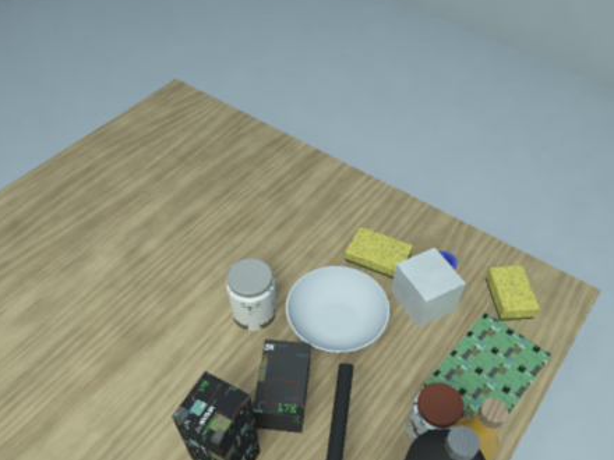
Along the camera's viewing axis, the jar @ (251, 294) is 874 mm out.
Along the camera's viewing axis, the box @ (282, 386) is 817 mm out.
Along the camera's viewing axis, the point at (77, 410) is 856 mm out.
Along the camera's viewing axis, the point at (249, 248) is 1080 mm out.
Along the camera's viewing axis, the point at (13, 194) is 1177 mm out.
Along the camera's viewing axis, the point at (345, 411) is 741 mm out.
